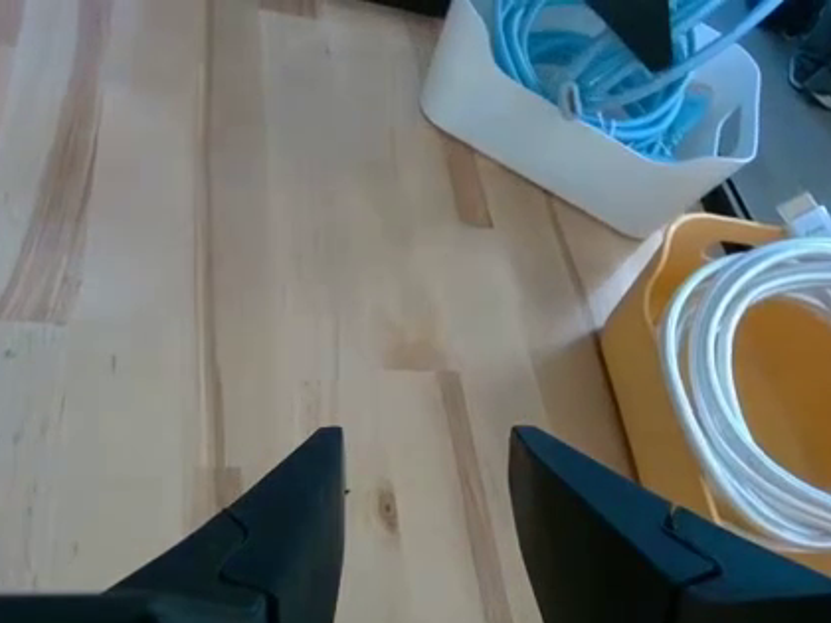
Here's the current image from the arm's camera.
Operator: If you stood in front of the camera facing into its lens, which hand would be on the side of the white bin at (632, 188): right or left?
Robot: Left
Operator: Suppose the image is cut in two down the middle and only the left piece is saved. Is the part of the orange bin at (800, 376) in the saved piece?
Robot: No
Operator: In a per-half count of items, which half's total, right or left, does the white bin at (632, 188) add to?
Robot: Right
